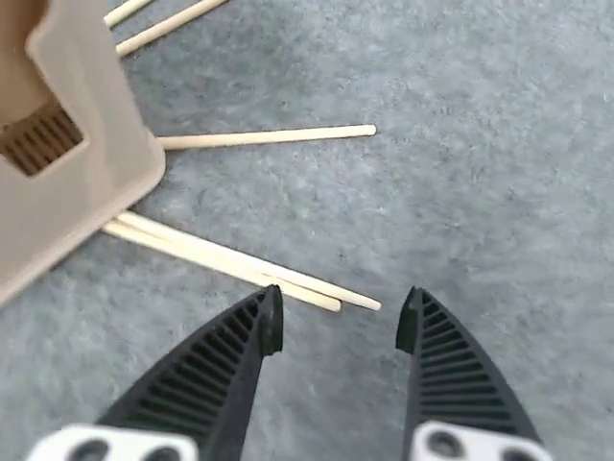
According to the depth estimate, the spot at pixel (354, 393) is 196 millimetres from the camera.
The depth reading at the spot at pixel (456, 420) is 84 millimetres.
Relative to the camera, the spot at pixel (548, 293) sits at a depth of 223 millimetres.
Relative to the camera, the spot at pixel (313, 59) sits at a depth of 256 millimetres.
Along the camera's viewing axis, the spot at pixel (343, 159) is 235 millimetres out.
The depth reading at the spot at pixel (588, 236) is 238 millimetres.
